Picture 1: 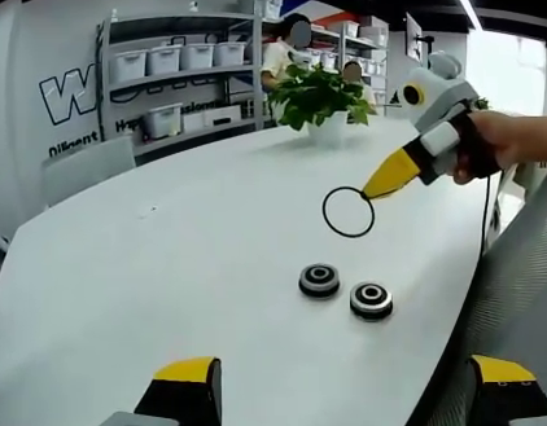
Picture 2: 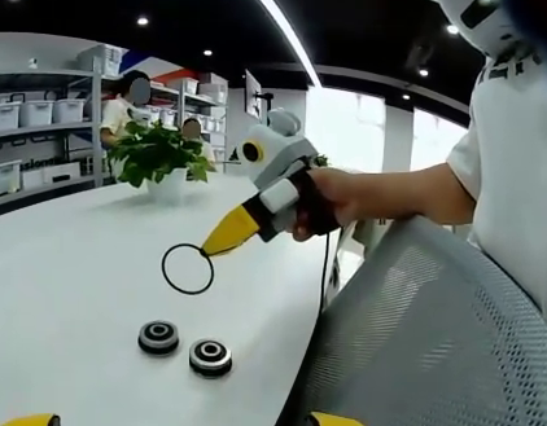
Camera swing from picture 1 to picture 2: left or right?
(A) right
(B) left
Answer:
A
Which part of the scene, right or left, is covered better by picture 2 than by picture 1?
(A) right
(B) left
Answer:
A
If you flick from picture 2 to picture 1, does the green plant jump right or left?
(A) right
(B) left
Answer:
A
